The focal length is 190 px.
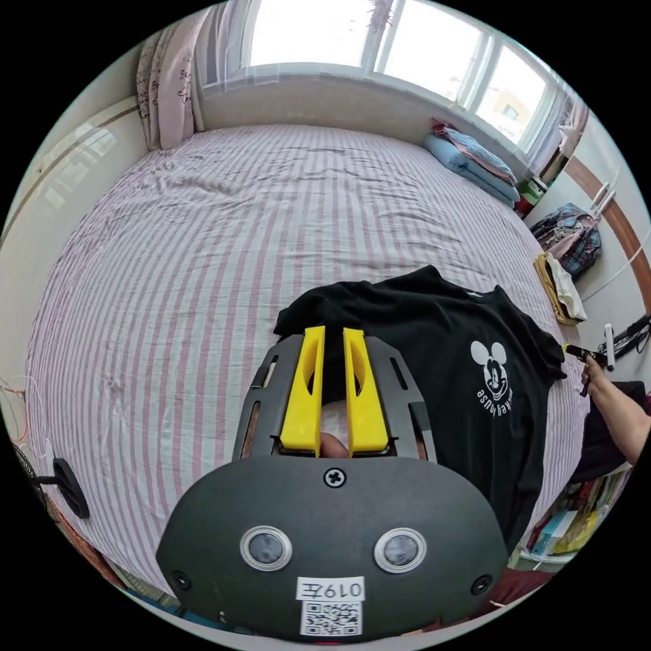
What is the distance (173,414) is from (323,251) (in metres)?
0.423

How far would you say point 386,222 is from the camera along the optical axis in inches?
18.13

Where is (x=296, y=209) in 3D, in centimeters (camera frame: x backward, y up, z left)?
(-43.5, 31.1, 8.5)

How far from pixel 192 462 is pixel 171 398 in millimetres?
111

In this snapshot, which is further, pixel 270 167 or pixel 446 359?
pixel 270 167

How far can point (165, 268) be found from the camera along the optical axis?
329 mm

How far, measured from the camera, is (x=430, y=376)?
31.1 centimetres

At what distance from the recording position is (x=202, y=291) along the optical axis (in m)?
0.321

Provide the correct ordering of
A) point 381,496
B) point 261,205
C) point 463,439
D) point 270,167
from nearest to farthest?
1. point 381,496
2. point 463,439
3. point 261,205
4. point 270,167

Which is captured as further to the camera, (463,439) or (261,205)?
(261,205)

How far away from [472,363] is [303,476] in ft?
1.355

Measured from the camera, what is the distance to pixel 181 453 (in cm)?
21.5

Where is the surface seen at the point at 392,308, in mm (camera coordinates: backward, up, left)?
(-346, 42, -119)

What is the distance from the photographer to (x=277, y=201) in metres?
0.442

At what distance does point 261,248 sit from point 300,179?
0.334 metres

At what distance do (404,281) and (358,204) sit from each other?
11.02 inches

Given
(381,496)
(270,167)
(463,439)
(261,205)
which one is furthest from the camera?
(270,167)

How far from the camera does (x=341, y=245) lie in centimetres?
40.4

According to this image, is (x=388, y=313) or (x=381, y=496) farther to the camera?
(x=388, y=313)

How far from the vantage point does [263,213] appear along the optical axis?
420mm

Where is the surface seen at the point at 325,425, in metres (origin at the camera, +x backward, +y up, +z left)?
(-0.277, -0.147, 0.006)

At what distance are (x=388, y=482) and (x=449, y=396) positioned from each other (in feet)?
1.091

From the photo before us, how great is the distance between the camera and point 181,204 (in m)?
0.416
